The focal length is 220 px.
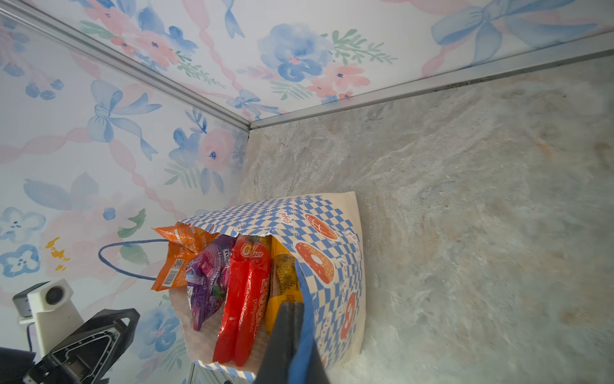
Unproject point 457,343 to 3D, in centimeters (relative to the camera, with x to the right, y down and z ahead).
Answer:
(22.7, 19.4, 29.6)

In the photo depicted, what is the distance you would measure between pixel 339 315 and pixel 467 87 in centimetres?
38.1

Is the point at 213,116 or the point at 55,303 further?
the point at 213,116

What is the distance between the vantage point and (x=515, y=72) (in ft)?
1.020

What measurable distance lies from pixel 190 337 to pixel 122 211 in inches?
19.28

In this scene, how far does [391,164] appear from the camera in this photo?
1.332 feet

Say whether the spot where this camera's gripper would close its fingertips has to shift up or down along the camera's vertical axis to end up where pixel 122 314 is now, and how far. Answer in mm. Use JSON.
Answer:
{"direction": "down", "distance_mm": 105}

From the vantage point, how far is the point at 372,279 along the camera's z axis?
390 millimetres

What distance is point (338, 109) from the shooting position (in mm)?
535

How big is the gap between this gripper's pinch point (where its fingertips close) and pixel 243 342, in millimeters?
141

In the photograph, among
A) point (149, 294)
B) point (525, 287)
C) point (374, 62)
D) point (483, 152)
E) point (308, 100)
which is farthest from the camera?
point (149, 294)

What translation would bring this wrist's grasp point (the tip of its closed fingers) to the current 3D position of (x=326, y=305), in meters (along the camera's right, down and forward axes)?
(0.027, 0.039, 0.087)

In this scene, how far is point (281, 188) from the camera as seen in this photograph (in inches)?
23.98

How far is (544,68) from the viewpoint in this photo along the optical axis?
291 mm

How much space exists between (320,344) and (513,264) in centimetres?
34.4

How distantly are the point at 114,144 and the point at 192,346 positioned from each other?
21.97 inches

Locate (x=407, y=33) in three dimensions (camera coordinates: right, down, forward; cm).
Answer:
(17.6, -22.9, 33.2)

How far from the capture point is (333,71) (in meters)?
0.450

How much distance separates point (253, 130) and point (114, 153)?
0.400 m

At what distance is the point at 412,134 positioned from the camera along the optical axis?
1.275 feet

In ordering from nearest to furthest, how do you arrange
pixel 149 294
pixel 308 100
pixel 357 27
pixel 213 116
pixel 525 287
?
pixel 525 287 < pixel 357 27 < pixel 308 100 < pixel 149 294 < pixel 213 116

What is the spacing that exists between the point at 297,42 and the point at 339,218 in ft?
1.034

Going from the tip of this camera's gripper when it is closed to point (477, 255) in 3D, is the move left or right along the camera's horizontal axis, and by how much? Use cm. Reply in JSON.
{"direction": "right", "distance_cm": 25.6}

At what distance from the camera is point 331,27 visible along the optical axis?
35.2 centimetres

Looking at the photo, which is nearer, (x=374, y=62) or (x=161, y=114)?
(x=374, y=62)

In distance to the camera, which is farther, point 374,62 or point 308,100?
point 308,100

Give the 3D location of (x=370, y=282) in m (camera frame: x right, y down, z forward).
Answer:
(0.140, 0.153, 0.391)
